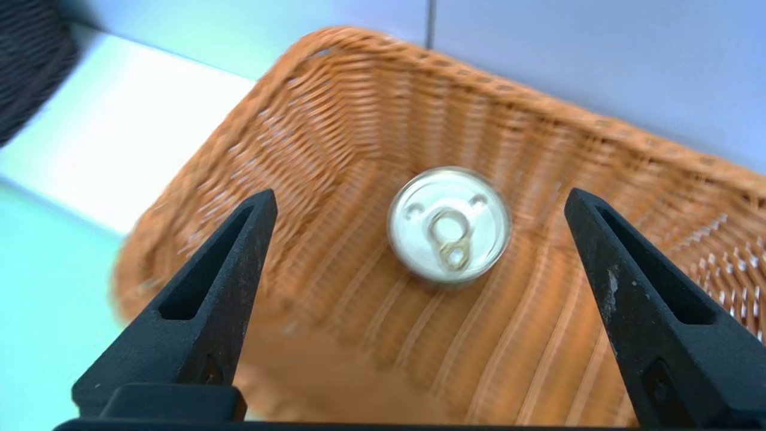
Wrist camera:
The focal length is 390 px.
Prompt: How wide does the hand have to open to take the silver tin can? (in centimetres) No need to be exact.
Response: Best guess: 7 centimeters.

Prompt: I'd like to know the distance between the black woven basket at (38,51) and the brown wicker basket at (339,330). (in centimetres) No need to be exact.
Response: It comes to 34 centimeters.

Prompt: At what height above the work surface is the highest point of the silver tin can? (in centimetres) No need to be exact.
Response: Its top is 5 centimeters up.

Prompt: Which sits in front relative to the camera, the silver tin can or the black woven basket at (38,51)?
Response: Should be the silver tin can.

